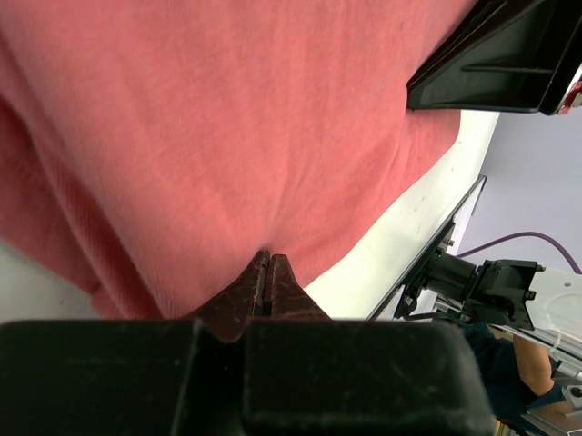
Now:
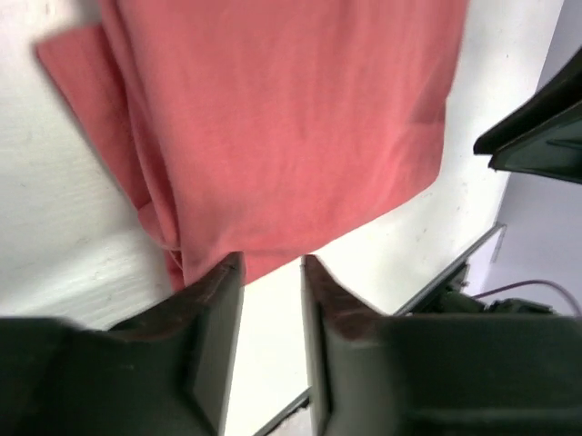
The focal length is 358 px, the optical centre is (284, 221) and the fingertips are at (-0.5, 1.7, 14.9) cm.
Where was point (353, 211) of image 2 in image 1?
[374, 206]
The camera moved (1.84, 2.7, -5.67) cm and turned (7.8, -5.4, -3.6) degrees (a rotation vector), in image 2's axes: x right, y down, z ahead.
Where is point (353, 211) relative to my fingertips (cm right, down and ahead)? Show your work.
Same point in image 1: (374, 206)
Lens distortion: small
With the camera's turn undone = (374, 206) rotated by (-7.8, 5.4, 3.6) degrees = (411, 262)
Shift in x = 411 - 353 = 58 px
Pixels from centre = 411 - 284 = 127 px
Depth = (focal length * move right - pixels from centre * move ahead) / shift = (358 * 1.84 - 127 * (-5.67)) / 58 = (658.72 - (-720.09)) / 58 = 1378.81 / 58 = 23.8 cm
Right of the camera = (x - centre x) * depth / focal length = (353 - 284) * 23.8 / 358 = 4.6 cm
Down from the camera = (y - centre y) * depth / focal length = (211 - 221) * 23.8 / 358 = -0.7 cm
From the fingertips = (right, down, depth) - fingertips = (4.6, -0.7, 23.8) - (-0.5, 1.7, 14.9) = (5.1, -2.4, 8.9) cm
Is that point where the fingertips would close? no
